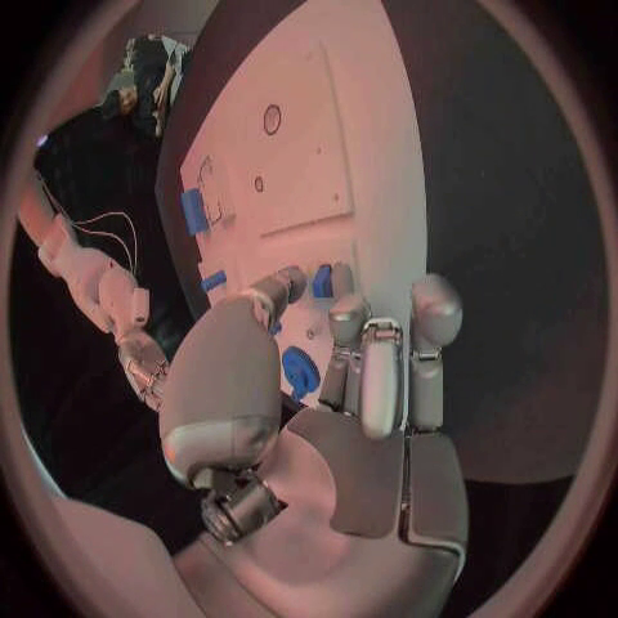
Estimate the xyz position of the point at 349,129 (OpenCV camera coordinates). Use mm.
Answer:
(27, -101, 96)

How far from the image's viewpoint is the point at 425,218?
0.096 m

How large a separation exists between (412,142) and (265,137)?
0.405ft

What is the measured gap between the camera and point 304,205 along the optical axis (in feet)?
0.439

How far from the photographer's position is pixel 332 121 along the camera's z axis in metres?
0.096

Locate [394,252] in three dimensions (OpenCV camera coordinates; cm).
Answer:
(6.1, -3.3, 11.6)

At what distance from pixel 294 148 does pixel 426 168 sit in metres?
0.100

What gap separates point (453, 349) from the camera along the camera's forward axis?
0.119m

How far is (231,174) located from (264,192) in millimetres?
68

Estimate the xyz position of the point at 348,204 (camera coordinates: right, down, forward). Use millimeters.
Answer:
(26, -61, 115)

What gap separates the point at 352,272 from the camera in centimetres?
13.6

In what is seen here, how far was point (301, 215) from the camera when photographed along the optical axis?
13.9 cm

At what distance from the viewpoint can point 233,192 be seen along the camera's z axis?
18.3 cm

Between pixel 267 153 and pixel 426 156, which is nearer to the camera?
pixel 426 156

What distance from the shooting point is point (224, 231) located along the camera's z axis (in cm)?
22.8

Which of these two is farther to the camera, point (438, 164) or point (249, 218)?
point (249, 218)

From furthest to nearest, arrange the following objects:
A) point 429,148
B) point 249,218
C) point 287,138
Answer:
point 249,218 → point 287,138 → point 429,148

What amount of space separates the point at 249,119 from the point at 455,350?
26.1 centimetres

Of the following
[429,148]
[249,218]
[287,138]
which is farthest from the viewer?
[249,218]

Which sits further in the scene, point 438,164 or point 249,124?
point 249,124

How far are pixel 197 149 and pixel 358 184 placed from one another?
0.895 feet

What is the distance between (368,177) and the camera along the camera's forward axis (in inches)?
4.11

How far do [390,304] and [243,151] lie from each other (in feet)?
0.622
